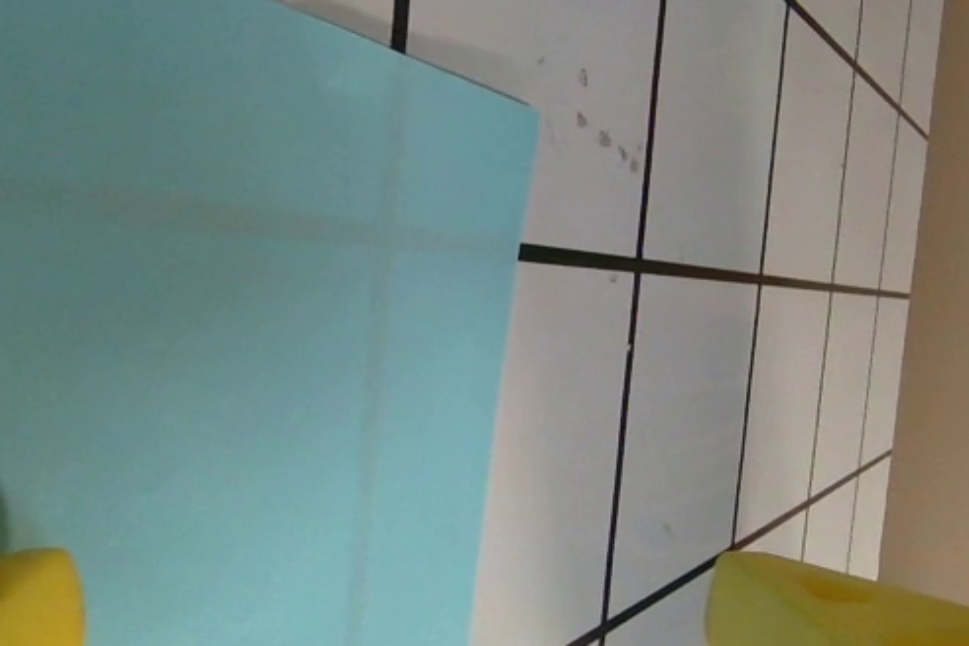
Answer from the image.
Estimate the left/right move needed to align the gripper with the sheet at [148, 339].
3.2 cm left
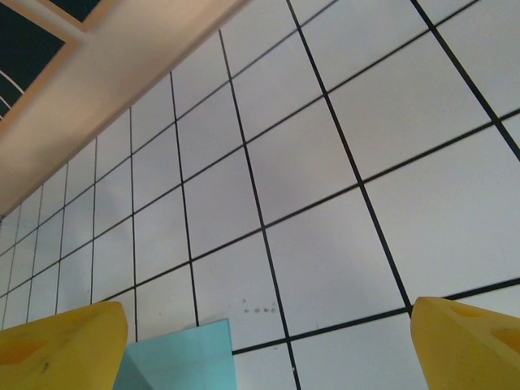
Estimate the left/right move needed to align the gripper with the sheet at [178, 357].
8.6 cm left
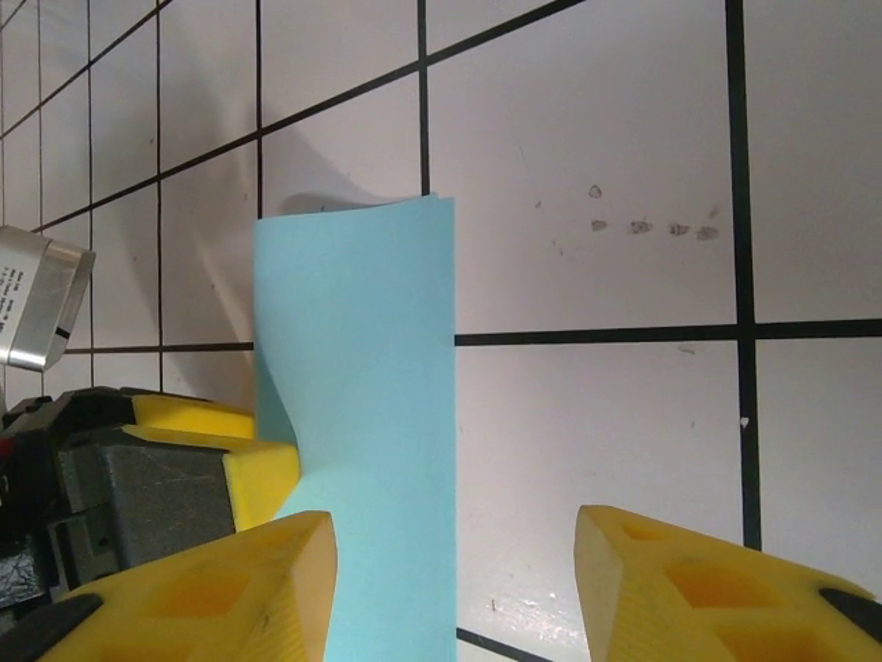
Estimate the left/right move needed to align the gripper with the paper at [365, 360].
3.2 cm left
